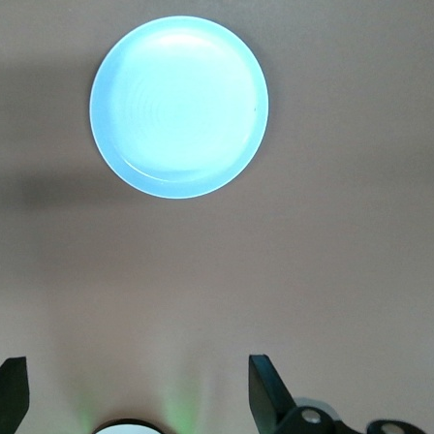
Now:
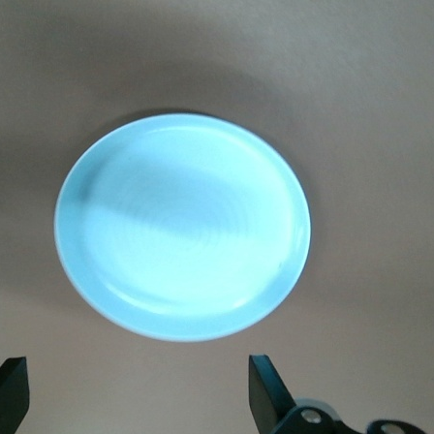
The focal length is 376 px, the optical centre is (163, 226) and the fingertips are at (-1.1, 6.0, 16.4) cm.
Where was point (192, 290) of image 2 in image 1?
[204, 152]
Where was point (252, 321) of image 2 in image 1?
[253, 154]
